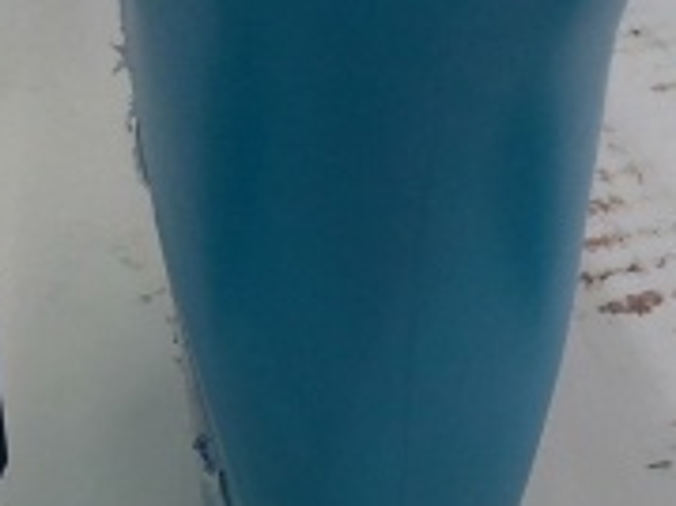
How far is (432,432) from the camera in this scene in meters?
0.079

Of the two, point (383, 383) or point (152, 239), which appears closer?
point (383, 383)

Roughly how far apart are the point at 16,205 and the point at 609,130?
0.575 feet

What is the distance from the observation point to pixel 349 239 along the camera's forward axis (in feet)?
0.194

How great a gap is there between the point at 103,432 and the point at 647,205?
0.155 metres

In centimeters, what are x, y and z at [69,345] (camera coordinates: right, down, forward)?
(-6.5, 2.2, 19.4)

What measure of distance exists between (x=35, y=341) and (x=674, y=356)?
15.1 cm

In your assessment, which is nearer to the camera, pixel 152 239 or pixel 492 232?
pixel 492 232

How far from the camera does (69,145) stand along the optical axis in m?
0.246

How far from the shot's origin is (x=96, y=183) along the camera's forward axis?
0.234 meters

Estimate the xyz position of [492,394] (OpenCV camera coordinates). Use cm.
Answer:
(1.4, 1.3, 7.7)

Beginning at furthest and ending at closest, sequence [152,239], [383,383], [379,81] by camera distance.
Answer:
[152,239], [383,383], [379,81]

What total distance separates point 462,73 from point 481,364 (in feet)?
0.104

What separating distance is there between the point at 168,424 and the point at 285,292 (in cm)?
12.5

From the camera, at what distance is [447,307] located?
6.6 centimetres

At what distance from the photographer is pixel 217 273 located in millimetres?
67

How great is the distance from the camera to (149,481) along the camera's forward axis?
6.72 inches

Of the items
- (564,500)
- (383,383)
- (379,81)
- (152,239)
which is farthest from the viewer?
(152,239)

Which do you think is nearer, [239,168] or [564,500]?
[239,168]

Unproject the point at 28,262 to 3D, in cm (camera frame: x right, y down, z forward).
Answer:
(-8.2, 0.2, 21.3)

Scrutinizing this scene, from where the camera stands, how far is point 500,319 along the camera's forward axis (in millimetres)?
69

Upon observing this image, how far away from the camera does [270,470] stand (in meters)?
0.086

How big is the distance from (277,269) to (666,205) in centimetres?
19.2
